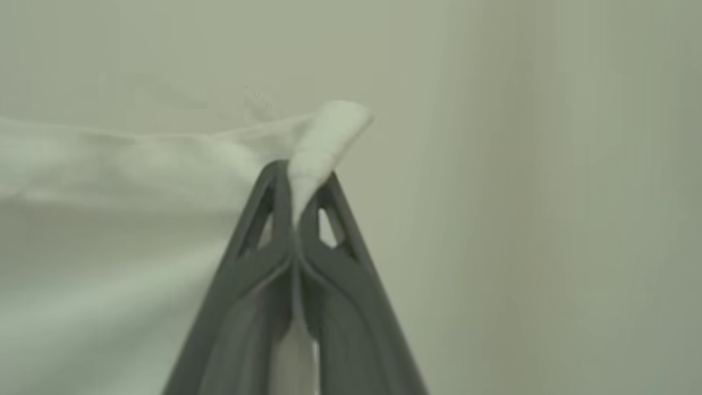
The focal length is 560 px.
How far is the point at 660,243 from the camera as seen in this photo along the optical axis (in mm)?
432

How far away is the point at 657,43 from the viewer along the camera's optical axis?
0.43 metres

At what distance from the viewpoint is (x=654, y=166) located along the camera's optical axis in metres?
0.43

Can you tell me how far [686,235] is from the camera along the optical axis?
1.424 feet

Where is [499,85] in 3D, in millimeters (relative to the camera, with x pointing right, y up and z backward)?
(109, 83, -413)

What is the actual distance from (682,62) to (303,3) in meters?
0.30

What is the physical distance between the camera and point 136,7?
36.9 centimetres

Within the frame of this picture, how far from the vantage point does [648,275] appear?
0.43 meters

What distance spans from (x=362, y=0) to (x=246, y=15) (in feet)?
0.27

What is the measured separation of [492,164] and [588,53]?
0.11 m

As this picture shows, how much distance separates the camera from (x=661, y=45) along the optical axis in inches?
16.94

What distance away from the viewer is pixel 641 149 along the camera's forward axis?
1.408 feet

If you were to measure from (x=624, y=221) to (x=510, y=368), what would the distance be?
0.14 meters

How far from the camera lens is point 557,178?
1.399 feet

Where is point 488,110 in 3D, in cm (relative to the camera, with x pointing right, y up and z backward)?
(10.2, 6.5, -41.8)

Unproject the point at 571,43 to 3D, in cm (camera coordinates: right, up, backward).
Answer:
(16.3, 11.5, -41.7)

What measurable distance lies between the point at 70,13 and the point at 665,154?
1.454ft
